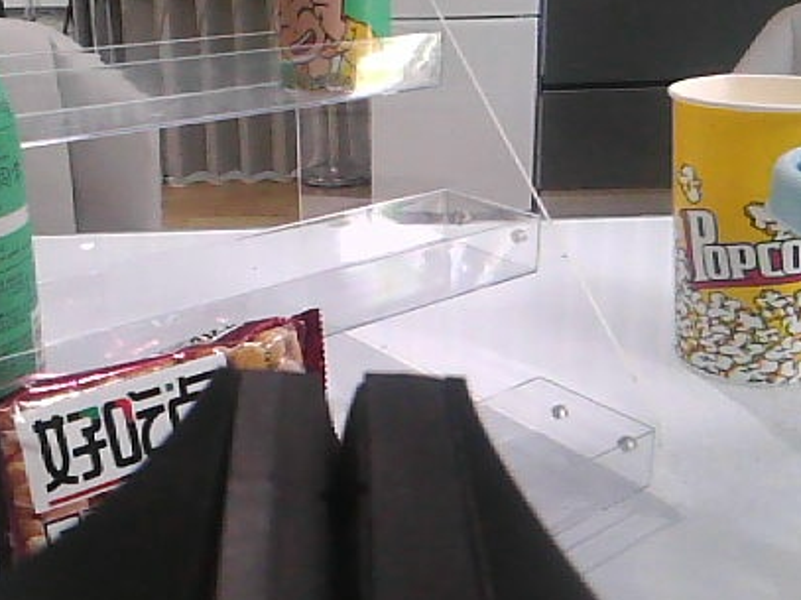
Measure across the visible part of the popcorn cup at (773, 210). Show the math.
Real size ≈ 19.5 cm
Endpoints: (768, 383), (778, 76)
Size in pixels = √((778 − 768)² + (383 − 76)²) = 307 px
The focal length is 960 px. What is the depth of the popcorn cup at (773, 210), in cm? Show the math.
Distance = focal length × real size / size in pixels = 960 × 19.5 / 307 = 61.0 cm
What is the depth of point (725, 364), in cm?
59.9
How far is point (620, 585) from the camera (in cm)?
42.3
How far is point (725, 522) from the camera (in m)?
0.465
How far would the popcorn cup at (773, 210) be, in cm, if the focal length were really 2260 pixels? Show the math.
Distance = focal length × real size / size in pixels = 2260 × 19.5 / 307 = 143.6 cm
